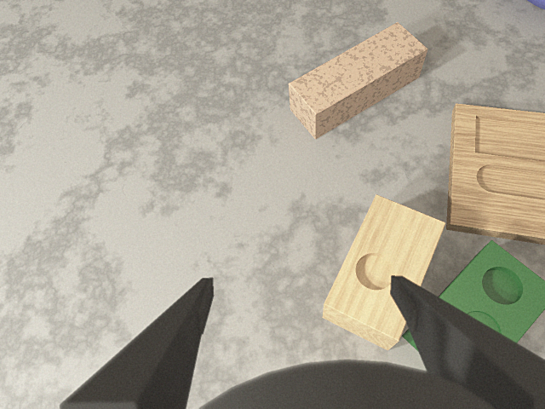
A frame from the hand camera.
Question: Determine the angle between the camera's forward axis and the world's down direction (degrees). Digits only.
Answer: 26

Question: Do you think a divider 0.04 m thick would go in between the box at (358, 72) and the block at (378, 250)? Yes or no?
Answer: Yes

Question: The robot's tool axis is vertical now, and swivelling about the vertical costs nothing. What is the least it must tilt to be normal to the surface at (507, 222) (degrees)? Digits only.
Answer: 0

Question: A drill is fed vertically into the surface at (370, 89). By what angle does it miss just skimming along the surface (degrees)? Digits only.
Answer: 0

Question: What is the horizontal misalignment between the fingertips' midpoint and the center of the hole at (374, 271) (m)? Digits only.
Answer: 0.06

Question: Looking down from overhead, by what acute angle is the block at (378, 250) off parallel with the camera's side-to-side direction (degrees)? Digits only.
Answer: 62

